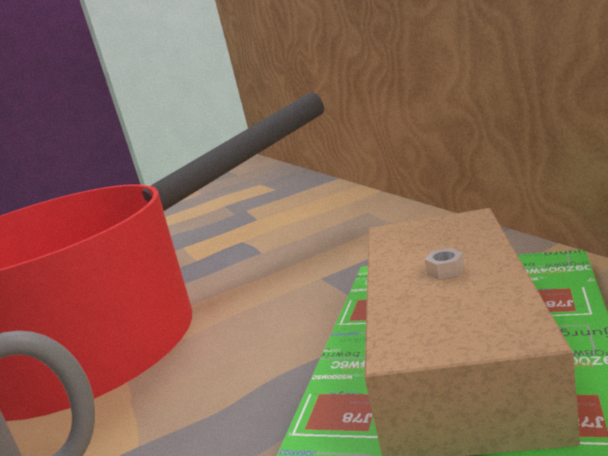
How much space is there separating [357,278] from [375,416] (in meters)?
0.178

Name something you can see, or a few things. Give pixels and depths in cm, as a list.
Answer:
- pot [109,273]: 34.0 cm

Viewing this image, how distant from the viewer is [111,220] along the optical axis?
0.470 metres

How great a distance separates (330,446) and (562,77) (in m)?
0.262

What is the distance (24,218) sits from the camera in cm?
45.9

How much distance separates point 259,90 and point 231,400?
0.602m

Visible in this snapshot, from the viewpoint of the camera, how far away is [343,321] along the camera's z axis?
0.344 metres

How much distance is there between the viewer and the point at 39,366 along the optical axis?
13.04 inches

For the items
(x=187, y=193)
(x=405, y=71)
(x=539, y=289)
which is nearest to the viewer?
(x=539, y=289)

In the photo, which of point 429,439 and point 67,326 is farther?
point 67,326

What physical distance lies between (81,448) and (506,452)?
0.180 m

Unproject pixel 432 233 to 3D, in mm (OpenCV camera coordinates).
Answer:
(74, 3, 329)

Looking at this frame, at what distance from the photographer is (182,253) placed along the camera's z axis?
56.3 cm

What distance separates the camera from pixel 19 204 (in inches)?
125.90

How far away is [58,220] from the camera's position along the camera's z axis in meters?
0.469

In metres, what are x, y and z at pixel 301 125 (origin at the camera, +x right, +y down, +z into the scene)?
(-0.002, -0.088, 0.491)

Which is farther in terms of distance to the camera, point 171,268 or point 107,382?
point 171,268

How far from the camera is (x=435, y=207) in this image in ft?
1.726
